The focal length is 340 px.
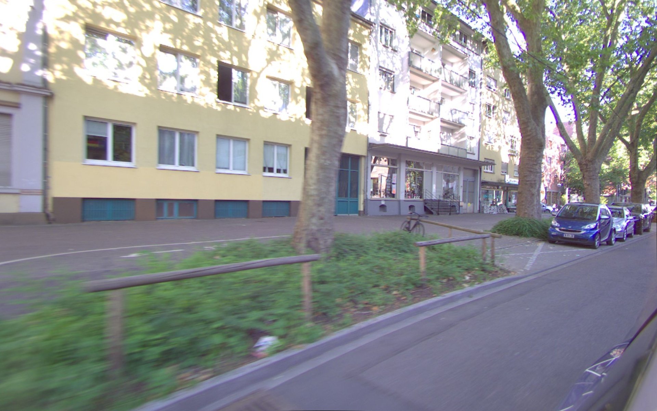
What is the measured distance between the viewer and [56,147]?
12.5 meters

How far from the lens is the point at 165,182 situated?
48.9ft

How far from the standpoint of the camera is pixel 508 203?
125 feet

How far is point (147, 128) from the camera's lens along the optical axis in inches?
568

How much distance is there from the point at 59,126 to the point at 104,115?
153 centimetres

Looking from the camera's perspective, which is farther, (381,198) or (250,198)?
(381,198)

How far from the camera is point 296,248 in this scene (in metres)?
6.80

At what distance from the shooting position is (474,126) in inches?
1271

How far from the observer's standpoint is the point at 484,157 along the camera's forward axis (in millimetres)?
33743

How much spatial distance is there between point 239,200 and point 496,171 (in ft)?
95.0

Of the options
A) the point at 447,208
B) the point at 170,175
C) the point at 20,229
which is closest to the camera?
the point at 20,229

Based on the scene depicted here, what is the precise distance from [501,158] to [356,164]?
21383 millimetres

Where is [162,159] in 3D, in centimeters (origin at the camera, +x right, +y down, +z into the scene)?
(-721, -180, 1513)

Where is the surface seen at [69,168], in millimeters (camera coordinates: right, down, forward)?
(-9570, -1190, 12753)

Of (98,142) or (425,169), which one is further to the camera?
(425,169)

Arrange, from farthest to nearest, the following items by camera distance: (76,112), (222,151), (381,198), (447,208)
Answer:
(447,208)
(381,198)
(222,151)
(76,112)

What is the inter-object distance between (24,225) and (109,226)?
2.69 meters

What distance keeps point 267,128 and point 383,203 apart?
34.3 feet

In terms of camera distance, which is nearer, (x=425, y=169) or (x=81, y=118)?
(x=81, y=118)

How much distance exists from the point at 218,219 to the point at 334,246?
10.5m

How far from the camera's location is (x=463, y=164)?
101 feet

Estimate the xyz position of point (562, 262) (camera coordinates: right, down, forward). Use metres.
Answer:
(6.04, 1.48, 8.63)

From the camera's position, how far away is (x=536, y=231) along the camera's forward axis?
530 inches
